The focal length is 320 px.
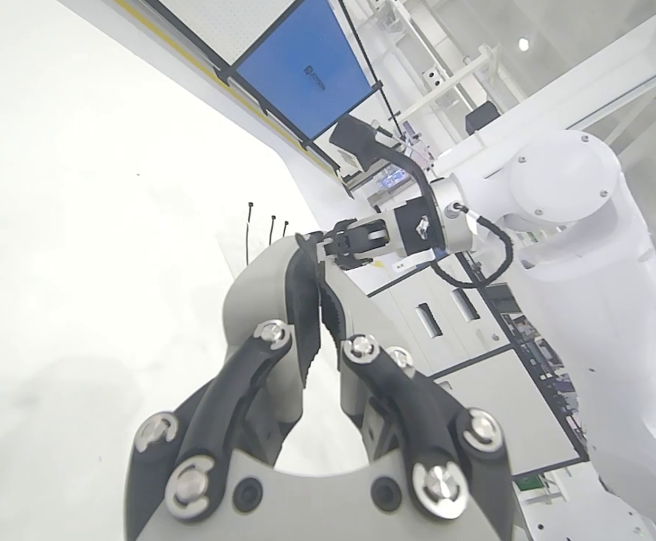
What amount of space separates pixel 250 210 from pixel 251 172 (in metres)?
0.11

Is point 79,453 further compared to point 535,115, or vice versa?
point 535,115

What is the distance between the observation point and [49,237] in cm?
19.1

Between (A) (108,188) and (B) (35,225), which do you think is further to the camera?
(A) (108,188)

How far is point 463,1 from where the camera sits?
3.83m

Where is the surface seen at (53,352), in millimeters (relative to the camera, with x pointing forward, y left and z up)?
(173, 151, -43)

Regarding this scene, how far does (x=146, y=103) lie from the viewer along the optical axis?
33.5 centimetres

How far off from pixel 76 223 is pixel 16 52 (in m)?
0.15

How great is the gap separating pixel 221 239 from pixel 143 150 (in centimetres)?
11.9

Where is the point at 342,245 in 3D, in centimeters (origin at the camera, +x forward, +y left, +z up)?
(31.0, -1.2, 2.6)

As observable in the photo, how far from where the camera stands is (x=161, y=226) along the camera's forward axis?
0.924 ft

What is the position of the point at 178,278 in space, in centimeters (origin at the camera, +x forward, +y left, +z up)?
(27.6, 13.2, -0.5)

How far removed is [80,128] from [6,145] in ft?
0.22

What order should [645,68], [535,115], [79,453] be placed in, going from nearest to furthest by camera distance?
1. [79,453]
2. [645,68]
3. [535,115]

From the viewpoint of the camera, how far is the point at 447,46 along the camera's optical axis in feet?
13.04

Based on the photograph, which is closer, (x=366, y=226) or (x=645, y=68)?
(x=366, y=226)

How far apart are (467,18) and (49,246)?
5195 mm

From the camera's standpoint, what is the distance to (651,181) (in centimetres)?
335.4

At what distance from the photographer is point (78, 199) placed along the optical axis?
218 mm

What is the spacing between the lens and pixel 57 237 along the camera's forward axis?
0.641 feet

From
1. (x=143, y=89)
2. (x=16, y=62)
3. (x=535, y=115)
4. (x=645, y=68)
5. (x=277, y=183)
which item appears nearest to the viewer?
(x=16, y=62)

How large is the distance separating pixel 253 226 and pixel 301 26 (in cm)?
184.2

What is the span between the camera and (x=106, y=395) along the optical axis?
18.9 centimetres
